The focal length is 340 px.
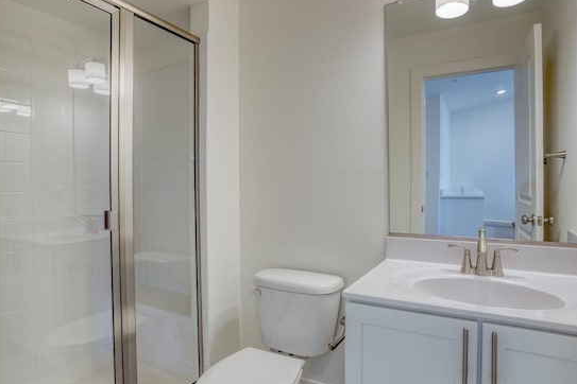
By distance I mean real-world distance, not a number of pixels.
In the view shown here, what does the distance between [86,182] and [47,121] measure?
38 cm

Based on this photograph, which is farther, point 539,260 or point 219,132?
point 219,132

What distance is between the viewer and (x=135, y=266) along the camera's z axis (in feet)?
5.29

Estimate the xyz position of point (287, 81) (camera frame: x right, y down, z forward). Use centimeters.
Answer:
(0, -59, 179)

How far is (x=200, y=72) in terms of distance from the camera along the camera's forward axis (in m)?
1.77

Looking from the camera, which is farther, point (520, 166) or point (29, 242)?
point (29, 242)

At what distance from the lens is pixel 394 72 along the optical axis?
1541mm

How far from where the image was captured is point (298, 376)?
1.33 m

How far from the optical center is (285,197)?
5.96 feet

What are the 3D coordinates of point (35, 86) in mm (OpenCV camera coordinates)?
(-1224, -513, 1663)

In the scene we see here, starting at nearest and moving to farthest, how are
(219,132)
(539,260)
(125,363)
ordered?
1. (539,260)
2. (125,363)
3. (219,132)

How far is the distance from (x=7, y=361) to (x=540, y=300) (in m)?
2.27

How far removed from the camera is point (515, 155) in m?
1.35

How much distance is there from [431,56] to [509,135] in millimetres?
472

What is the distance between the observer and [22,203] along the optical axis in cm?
166

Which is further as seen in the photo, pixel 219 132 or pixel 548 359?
pixel 219 132

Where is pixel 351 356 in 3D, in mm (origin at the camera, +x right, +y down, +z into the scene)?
(203, 533, 1097)

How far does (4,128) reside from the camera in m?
1.59

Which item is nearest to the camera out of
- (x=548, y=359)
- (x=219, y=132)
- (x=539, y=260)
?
(x=548, y=359)

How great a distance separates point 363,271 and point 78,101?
1.62 m

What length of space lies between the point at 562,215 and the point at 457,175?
40 cm

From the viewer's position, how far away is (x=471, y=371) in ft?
3.05

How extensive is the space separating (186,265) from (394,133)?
4.22 ft
